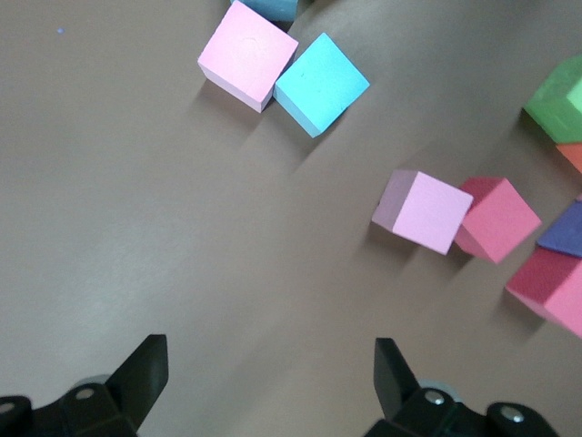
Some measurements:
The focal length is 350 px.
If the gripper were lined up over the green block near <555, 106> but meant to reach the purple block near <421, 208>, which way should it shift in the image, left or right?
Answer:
left
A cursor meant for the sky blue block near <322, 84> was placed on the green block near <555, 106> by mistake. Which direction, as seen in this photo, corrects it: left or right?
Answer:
left
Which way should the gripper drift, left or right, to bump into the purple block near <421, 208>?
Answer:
right
